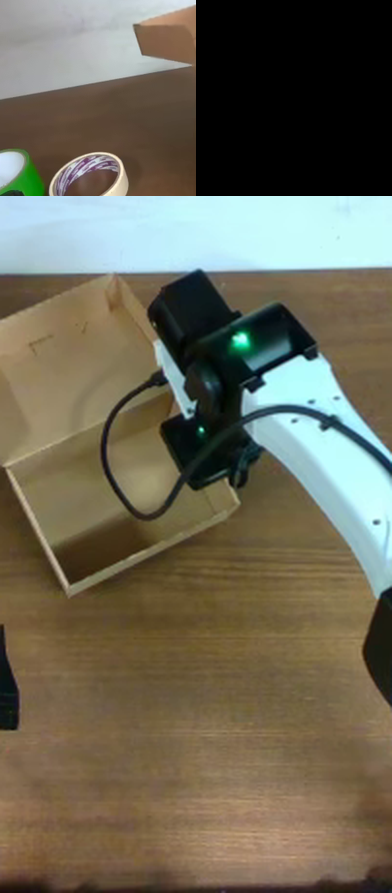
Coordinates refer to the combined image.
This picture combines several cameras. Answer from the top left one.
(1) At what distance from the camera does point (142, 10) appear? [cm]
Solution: 55.9 cm
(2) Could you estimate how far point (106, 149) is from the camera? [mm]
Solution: 418 mm
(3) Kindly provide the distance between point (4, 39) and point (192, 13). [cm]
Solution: 43.6 cm
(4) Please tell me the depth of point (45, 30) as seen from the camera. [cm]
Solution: 61.8 cm
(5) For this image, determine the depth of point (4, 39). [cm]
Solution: 64.6 cm
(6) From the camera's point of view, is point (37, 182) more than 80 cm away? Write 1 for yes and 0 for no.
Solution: 0
